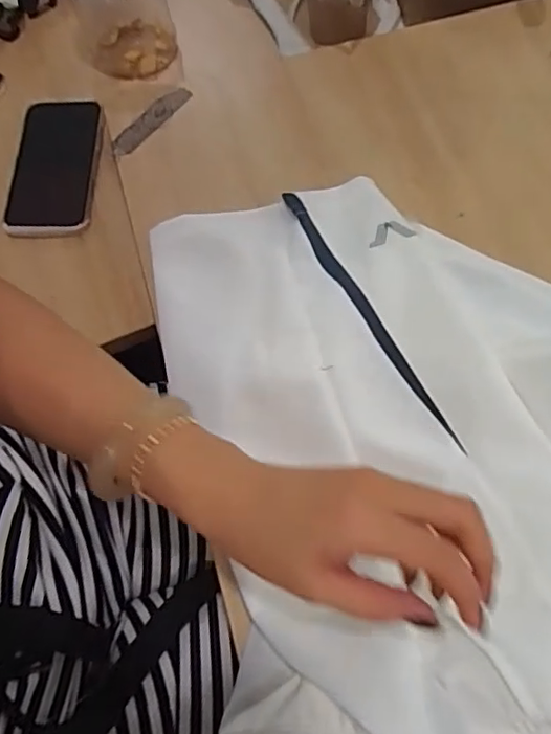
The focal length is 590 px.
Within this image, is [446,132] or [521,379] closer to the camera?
[521,379]

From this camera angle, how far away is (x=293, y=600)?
377 millimetres

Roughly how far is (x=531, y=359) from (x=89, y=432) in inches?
12.15

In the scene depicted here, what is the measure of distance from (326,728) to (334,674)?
0.114 feet

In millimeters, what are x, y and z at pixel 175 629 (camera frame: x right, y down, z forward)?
(-74, 200, 478)

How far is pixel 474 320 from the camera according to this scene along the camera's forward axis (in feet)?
1.491

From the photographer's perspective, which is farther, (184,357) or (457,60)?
(457,60)

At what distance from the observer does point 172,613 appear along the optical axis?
486 millimetres

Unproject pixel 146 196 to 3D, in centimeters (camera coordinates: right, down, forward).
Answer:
(-11.7, -15.9, 54.9)

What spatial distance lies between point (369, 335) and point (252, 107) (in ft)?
0.921

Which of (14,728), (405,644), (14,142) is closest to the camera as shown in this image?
(405,644)

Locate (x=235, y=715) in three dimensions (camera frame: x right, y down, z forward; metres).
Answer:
(-0.022, 0.207, 0.371)

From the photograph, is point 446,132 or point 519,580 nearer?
point 519,580

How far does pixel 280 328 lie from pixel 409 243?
13.7 cm

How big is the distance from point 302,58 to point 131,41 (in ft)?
0.687

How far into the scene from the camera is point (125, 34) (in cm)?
67.1

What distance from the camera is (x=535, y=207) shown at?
0.514 metres

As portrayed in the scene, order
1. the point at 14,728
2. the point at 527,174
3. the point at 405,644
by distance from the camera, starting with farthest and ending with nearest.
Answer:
1. the point at 527,174
2. the point at 14,728
3. the point at 405,644

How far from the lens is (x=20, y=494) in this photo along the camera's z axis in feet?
1.442

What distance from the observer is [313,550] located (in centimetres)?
27.9

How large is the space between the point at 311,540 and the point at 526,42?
0.569 m

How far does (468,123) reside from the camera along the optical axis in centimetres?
53.5

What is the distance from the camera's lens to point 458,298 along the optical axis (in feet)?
1.525
